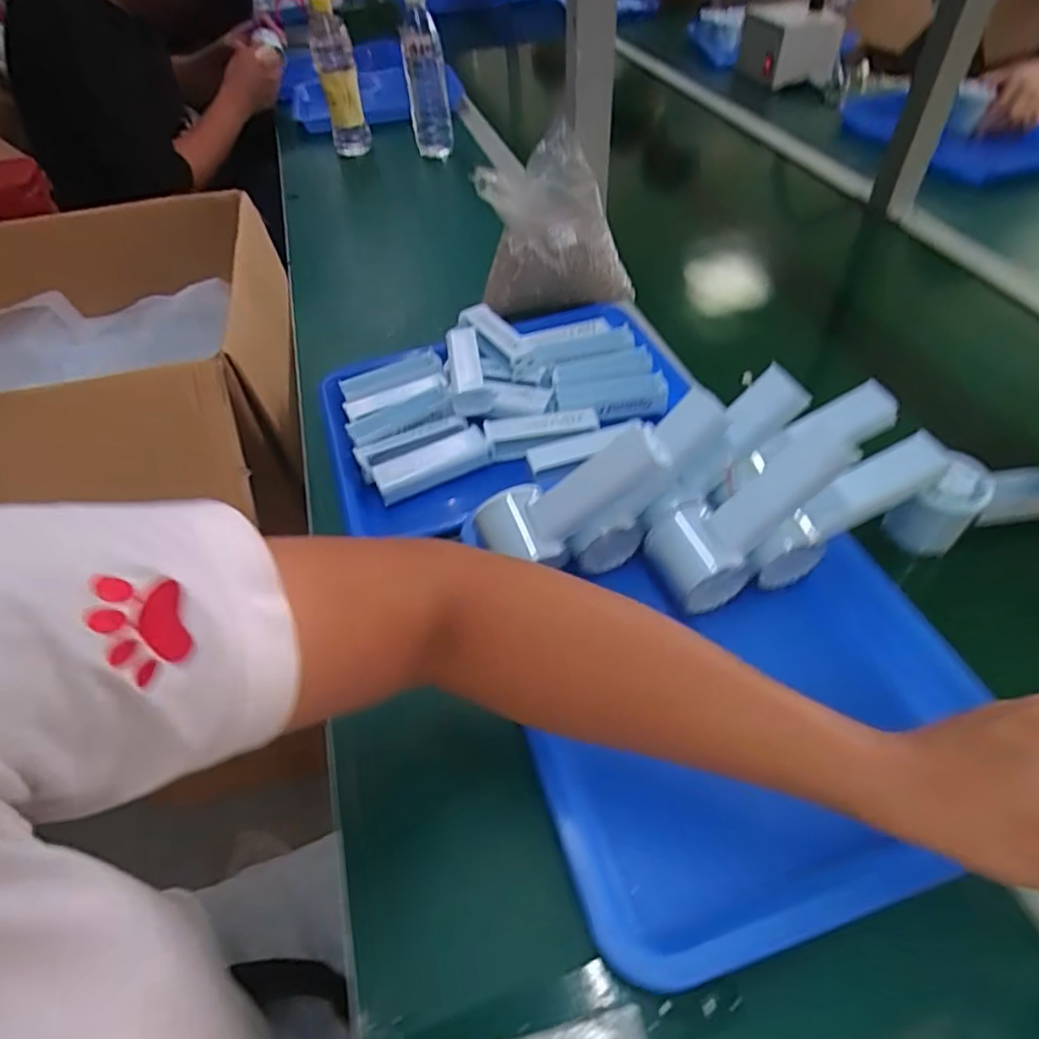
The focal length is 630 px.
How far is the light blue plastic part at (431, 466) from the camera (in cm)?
55.7
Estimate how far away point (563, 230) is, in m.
0.64
